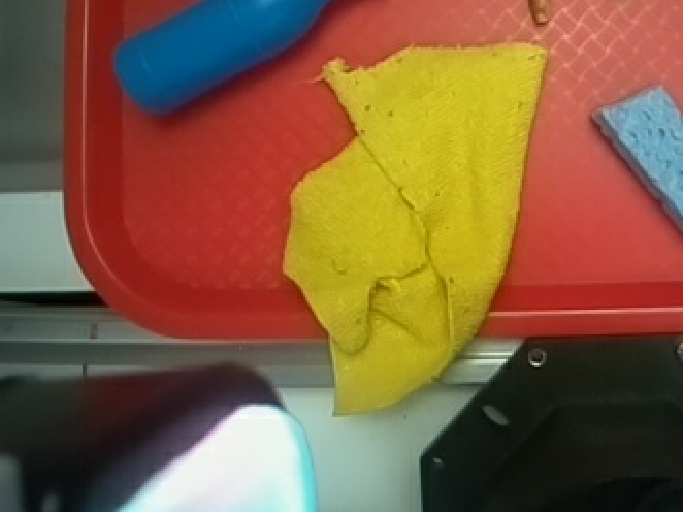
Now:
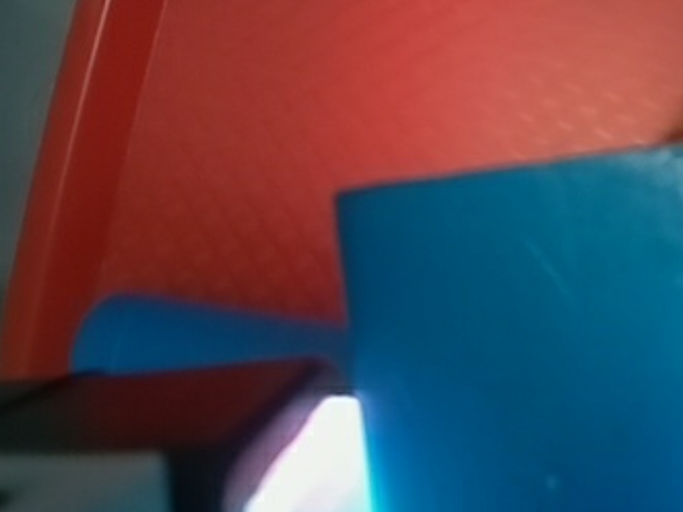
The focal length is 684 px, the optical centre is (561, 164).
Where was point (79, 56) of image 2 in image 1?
out of view
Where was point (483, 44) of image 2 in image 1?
out of view
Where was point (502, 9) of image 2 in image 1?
out of view
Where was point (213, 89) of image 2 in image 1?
out of view
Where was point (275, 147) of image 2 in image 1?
out of view
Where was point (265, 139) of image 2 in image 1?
out of view
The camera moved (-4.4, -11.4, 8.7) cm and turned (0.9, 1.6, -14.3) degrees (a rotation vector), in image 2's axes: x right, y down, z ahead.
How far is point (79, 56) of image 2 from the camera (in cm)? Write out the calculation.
In image 1: out of view, so can't triangulate
Depth by eye ≈ 18.2 cm
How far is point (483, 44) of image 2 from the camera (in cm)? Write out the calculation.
In image 1: out of view, so can't triangulate
Depth by eye ≈ 20.4 cm
